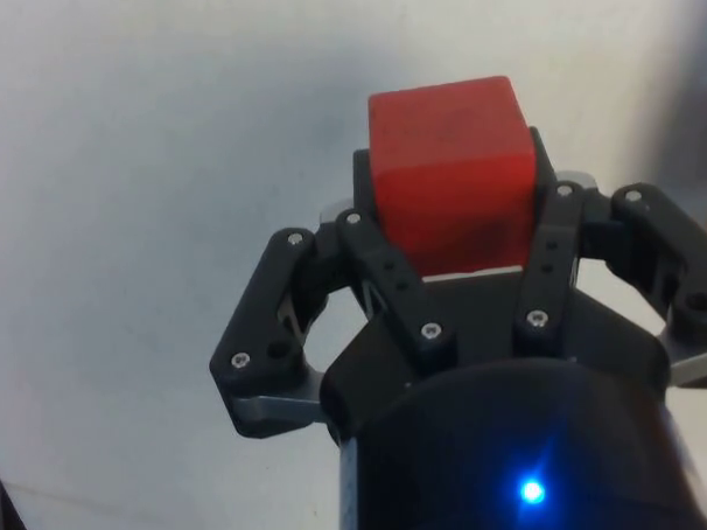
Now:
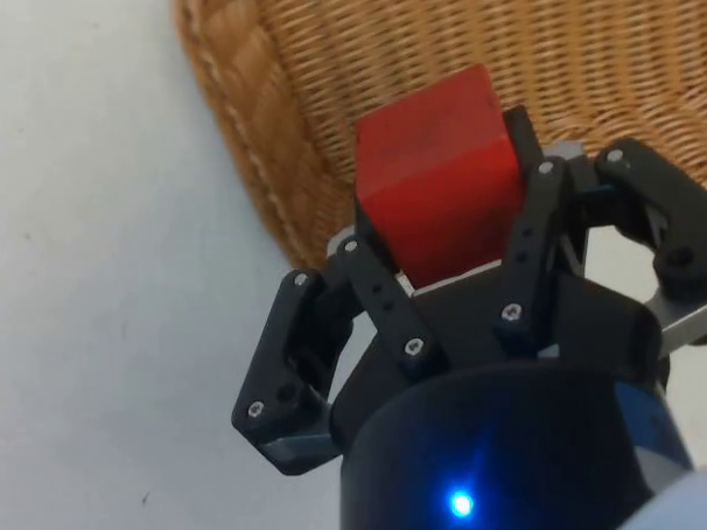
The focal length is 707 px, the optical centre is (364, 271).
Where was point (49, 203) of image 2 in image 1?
[446, 73]
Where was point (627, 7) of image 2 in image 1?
out of view
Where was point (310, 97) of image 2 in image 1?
out of view
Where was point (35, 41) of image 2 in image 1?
out of view
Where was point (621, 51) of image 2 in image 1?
out of view
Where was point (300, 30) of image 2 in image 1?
out of view
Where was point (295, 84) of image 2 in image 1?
out of view
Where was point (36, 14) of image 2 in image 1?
out of view
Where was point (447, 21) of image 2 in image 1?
out of view
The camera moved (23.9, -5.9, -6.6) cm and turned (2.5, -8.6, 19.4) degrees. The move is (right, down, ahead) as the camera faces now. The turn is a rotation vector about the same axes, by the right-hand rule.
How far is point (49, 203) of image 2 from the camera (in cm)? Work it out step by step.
Match in image 1: (446, 73)
Lens distortion: small
Without the rotation = (446, 73) rotated by (-2.5, 8.6, -19.4) degrees = (486, 68)
Parallax in x = 486 − 49 = 437 px
Pixels from centre = 486 − 364 = 122 px
Depth = (focal length × move right − pixels from centre × move ahead) ÷ parallax = (707 × 23.9 − 122 × (-6.6)) ÷ 437 = (16897.3 − (-805.2)) ÷ 437 = 17702.5 ÷ 437 = 40.5 cm
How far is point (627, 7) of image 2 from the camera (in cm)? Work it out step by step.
Match in image 1: out of view, so can't triangulate
Depth by eye ≈ 36.8 cm
